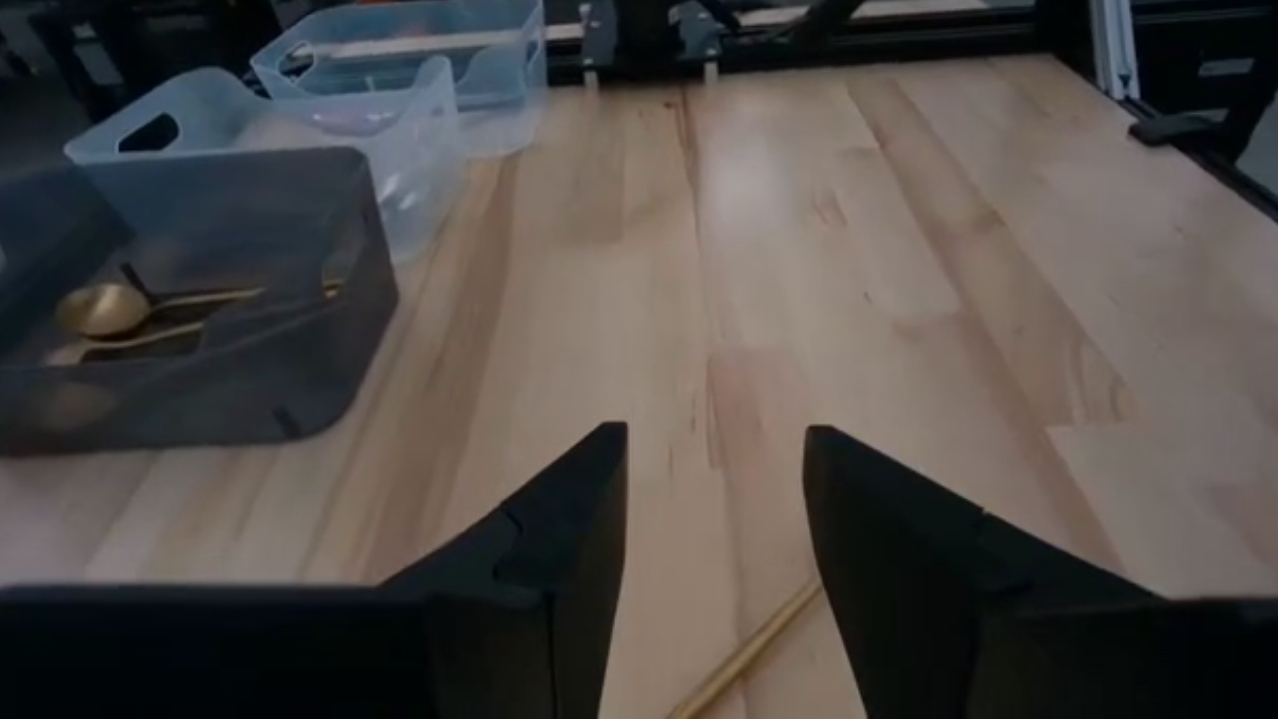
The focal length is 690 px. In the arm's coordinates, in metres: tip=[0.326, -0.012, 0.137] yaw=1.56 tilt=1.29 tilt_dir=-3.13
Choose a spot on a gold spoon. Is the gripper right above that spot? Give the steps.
Gold spoon: at (102, 308)
Going straight down, the gripper lands: below the picture
Error right in the picture ~ -0.327 m
Error up in the picture ~ 0.230 m
Picture right, in the arm's axes = (cos(yaw), sin(yaw)) = (cos(1.56), sin(1.56)) = (0.011, 1.000)
Picture up, in the arm's axes = (-sin(yaw), cos(yaw)) = (-1.000, 0.011)
Move = error right * picture right + error up * picture up = -0.327 * (0.011, 1.000) + 0.230 * (-1.000, 0.011) = (-0.234, -0.324) m
Goal = tip + move = (0.326, -0.012) + (-0.234, -0.324) = (0.092, -0.336) m
Distance to move = sqrt((-0.234)**2 + (-0.324)**2) = 0.400 m
Lined up (within 0.02 m)? 0.400 >= 0.02, so no
